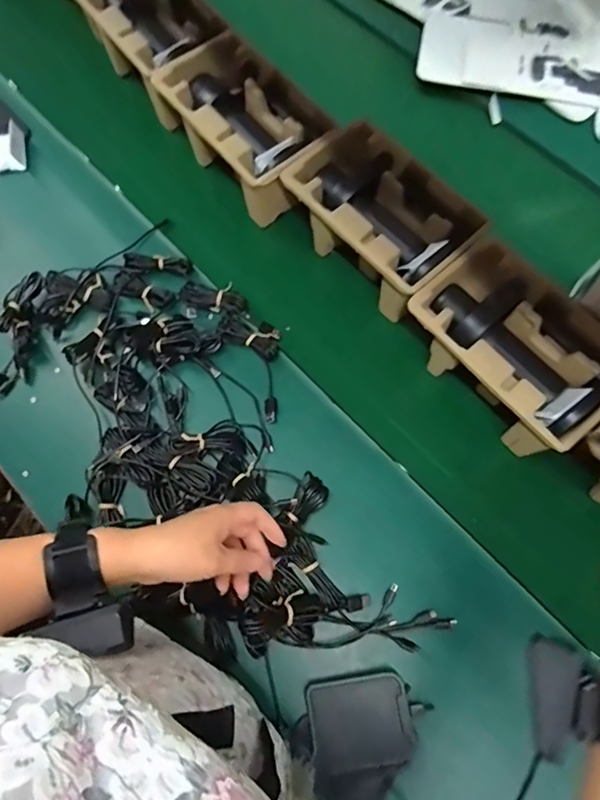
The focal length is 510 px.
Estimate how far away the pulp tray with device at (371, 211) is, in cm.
64.4
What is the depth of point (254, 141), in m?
0.646
